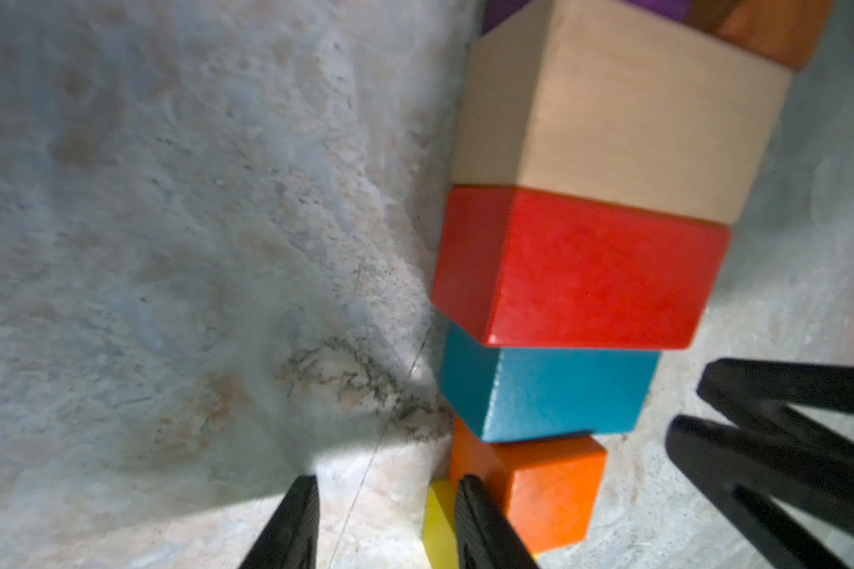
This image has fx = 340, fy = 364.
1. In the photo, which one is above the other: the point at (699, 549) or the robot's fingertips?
the robot's fingertips
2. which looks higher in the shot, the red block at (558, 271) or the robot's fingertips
the red block at (558, 271)
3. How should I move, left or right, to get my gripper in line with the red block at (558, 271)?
right
